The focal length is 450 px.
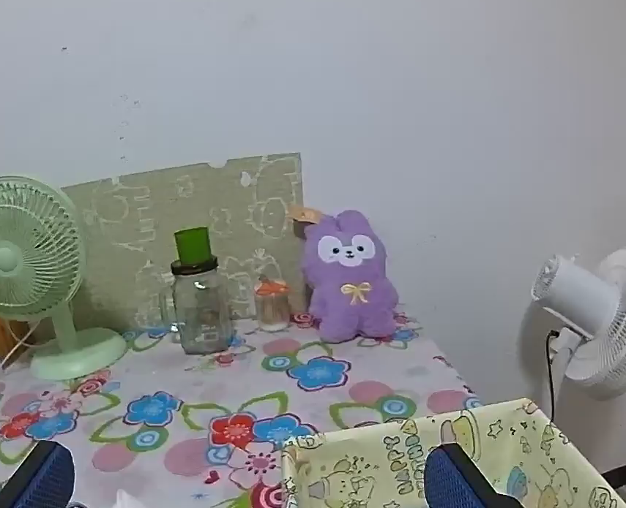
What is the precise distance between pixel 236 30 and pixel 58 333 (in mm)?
600

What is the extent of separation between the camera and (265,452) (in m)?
0.427

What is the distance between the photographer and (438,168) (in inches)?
31.62

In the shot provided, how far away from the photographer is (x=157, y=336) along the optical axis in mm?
754

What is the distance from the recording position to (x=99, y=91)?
70.0 centimetres

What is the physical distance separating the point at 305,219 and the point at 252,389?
322 millimetres

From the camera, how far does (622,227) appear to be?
87.6cm

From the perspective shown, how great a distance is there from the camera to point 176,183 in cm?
75.5

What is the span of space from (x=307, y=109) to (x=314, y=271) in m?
0.282

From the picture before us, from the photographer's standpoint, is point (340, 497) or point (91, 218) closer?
point (340, 497)

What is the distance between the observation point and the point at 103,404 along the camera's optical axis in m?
0.528

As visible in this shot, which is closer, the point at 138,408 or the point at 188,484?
the point at 188,484

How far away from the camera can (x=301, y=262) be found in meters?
0.752

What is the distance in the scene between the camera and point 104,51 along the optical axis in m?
0.685

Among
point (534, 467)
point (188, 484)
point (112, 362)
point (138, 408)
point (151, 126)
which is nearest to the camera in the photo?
point (534, 467)

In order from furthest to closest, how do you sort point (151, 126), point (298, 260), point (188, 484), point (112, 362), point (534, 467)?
point (298, 260) → point (151, 126) → point (112, 362) → point (188, 484) → point (534, 467)

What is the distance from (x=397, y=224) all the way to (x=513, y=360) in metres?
0.413

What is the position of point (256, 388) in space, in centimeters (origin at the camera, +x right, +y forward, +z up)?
(-7.1, 56.0, -17.3)

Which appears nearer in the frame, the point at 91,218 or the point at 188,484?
the point at 188,484

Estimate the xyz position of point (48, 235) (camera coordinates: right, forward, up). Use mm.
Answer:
(-351, 532, 35)

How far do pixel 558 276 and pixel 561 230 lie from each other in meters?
0.217

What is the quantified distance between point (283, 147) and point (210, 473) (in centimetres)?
54.7

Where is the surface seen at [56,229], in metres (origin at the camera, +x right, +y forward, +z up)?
(-0.340, 0.537, 0.043)
